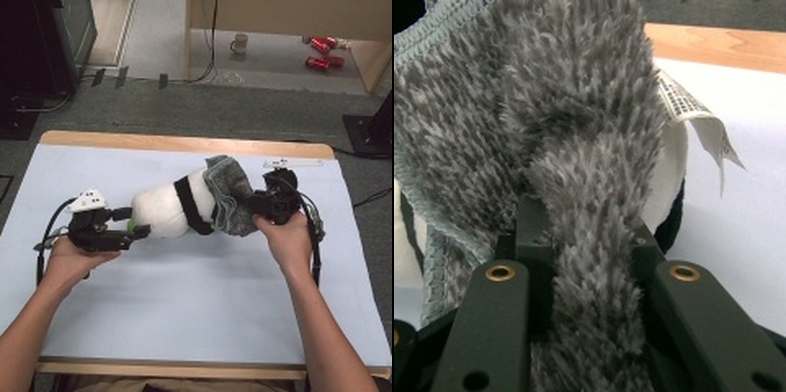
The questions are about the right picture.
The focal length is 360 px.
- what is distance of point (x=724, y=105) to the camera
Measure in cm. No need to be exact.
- 29 cm.
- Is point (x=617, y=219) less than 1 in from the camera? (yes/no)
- No.
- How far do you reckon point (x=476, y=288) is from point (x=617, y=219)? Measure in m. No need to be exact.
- 0.03 m.
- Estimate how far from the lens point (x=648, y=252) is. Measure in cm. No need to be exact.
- 8 cm.
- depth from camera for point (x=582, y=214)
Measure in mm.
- 80 mm.
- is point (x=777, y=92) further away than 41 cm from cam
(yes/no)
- No.
